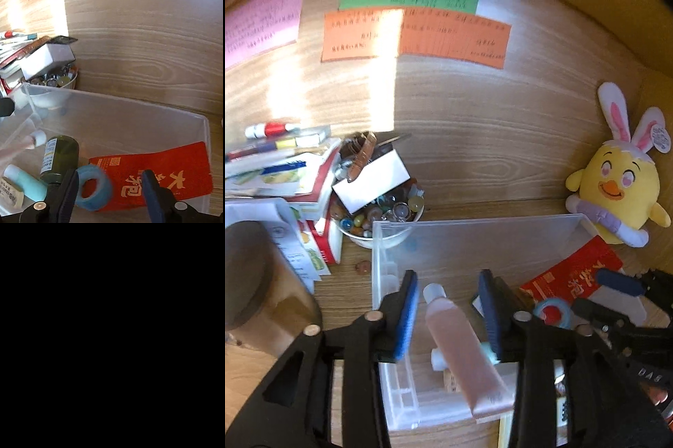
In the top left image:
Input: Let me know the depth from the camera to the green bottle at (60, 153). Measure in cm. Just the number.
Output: 16.2
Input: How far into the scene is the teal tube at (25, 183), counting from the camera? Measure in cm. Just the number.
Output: 16.1
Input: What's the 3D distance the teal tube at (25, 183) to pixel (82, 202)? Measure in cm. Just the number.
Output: 8.3
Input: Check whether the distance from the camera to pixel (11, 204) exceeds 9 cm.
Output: yes
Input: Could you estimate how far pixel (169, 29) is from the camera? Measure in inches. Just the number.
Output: 8.9
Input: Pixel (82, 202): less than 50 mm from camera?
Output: no
